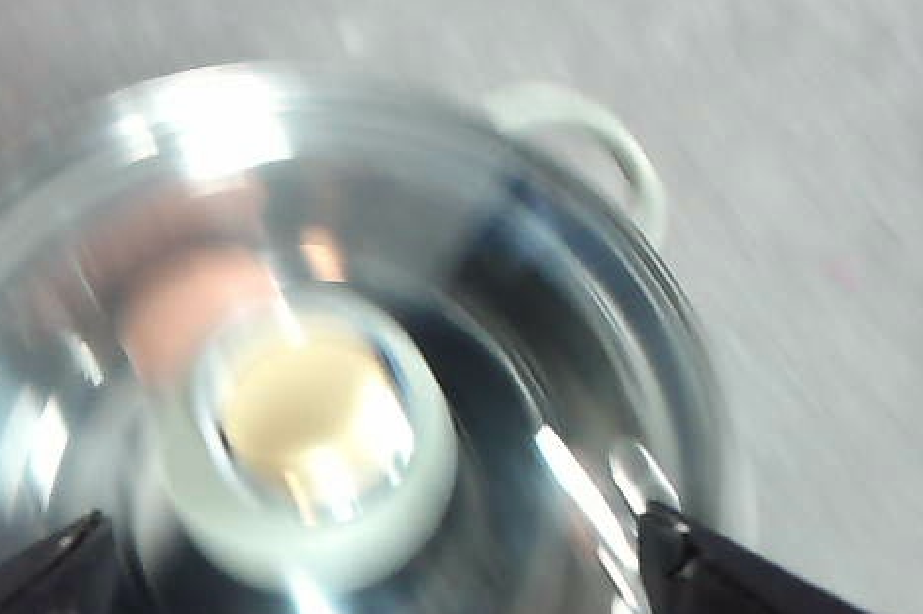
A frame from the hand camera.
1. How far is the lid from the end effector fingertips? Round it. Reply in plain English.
The lid is 9 centimeters away.
